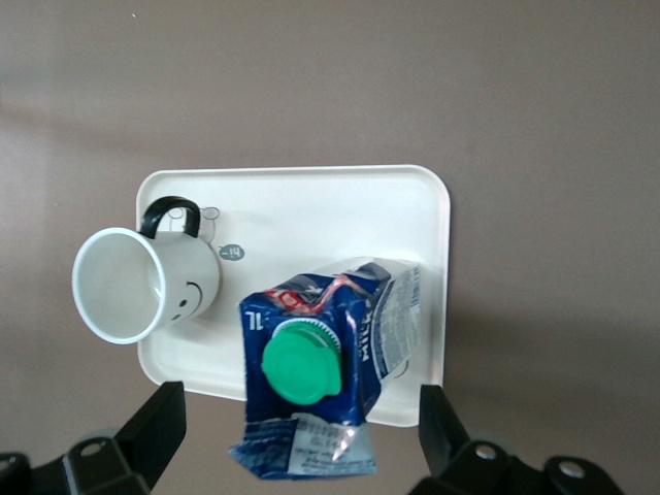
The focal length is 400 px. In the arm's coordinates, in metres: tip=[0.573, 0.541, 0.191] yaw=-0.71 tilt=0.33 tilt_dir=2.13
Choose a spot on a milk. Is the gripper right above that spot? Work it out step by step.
Milk: pixel (315, 383)
Going straight down, the gripper lands at: (306, 394)
Gap right in the picture: about 0.006 m
Gap up in the picture: about 0.007 m
Picture right, in the arm's axes = (cos(yaw), sin(yaw)) = (cos(-0.71), sin(-0.71)) = (0.758, -0.652)
Picture up, in the arm's axes = (-sin(yaw), cos(yaw)) = (0.652, 0.758)
Move = gap right * picture right + gap up * picture up = 0.006 * (0.758, -0.652) + 0.007 * (0.652, 0.758) = (0.009, 0.001) m
Goal = tip + move = (0.573, 0.541) + (0.009, 0.001) = (0.582, 0.542) m
Distance to move = sqrt(0.009^2 + 0.001^2) = 0.009 m
Lined up (within 0.02 m)? 0.009 < 0.02, so yes
